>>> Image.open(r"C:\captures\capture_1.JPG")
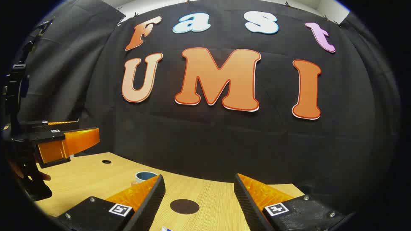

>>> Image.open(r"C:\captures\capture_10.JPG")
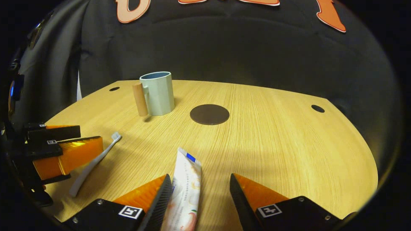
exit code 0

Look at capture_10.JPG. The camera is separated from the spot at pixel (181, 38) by 42.9 cm.
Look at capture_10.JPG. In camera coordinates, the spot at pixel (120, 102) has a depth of 38.1 cm.
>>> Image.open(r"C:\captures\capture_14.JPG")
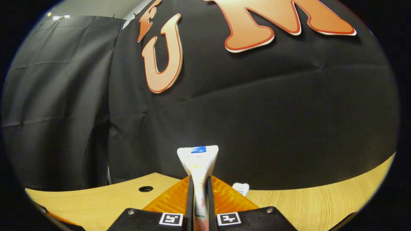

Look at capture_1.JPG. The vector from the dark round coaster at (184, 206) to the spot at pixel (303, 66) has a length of 75.5 cm.
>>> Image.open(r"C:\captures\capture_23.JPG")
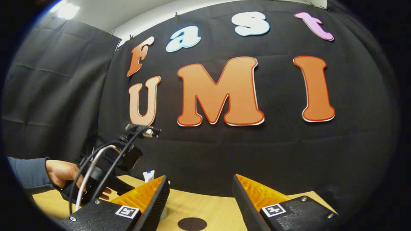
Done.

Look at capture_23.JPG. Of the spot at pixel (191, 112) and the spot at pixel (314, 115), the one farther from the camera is the spot at pixel (191, 112).
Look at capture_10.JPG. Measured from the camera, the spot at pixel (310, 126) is 25.8 cm away.
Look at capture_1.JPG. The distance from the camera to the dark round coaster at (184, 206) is 32.8 cm.
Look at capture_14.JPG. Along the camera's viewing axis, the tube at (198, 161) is 14.7 cm out.
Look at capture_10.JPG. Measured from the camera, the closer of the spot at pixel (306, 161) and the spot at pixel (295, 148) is the spot at pixel (306, 161).
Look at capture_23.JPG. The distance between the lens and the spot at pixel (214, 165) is 50.1 cm.
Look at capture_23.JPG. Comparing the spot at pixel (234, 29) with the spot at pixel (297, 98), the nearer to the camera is the spot at pixel (297, 98).
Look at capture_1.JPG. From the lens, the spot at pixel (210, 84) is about 54.3 cm away.
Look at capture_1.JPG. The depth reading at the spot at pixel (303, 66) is 43.3 cm.
